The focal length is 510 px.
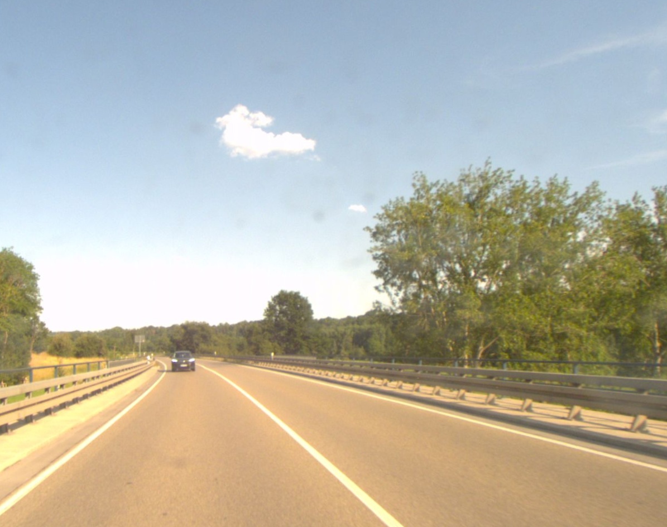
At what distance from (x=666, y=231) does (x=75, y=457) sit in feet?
206

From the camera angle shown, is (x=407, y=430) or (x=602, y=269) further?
(x=602, y=269)

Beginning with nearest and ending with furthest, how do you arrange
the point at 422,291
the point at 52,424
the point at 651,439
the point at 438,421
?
the point at 651,439 < the point at 52,424 < the point at 438,421 < the point at 422,291

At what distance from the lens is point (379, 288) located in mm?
46278

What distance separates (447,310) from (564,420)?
107 feet

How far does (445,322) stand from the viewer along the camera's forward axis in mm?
47783

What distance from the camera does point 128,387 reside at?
19.9 meters

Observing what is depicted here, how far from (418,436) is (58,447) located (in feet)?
21.4

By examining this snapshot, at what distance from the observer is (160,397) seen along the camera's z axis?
55.7 feet

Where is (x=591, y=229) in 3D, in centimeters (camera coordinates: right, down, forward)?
(1835, -193, 4526)

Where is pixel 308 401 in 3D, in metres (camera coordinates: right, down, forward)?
(-0.79, 4.14, 15.19)

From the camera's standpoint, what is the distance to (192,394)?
17.7 meters

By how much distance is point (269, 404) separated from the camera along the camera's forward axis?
14.4m

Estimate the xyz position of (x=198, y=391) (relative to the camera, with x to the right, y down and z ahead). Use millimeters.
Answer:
(-5380, 5000, 19121)

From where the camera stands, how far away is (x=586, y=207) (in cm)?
5053

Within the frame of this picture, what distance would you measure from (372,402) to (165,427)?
6.66 m

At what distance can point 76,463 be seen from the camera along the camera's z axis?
6.72 m

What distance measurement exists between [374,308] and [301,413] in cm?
3470

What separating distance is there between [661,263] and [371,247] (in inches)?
1285

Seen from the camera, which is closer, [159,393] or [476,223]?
[159,393]

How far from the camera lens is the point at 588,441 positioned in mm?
8723

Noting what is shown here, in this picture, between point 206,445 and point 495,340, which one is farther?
point 495,340

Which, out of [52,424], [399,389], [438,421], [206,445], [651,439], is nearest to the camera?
[206,445]
